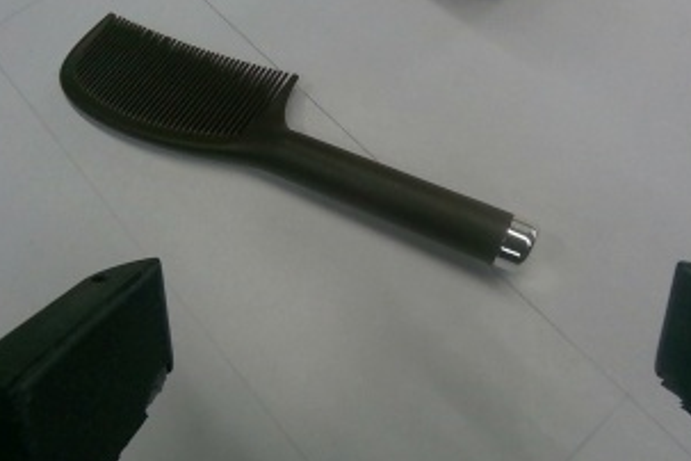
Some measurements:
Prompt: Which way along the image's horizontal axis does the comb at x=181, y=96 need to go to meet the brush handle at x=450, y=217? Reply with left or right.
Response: right

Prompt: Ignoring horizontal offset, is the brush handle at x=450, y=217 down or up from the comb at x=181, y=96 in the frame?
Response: down

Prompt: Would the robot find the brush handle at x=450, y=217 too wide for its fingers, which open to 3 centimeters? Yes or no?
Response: no

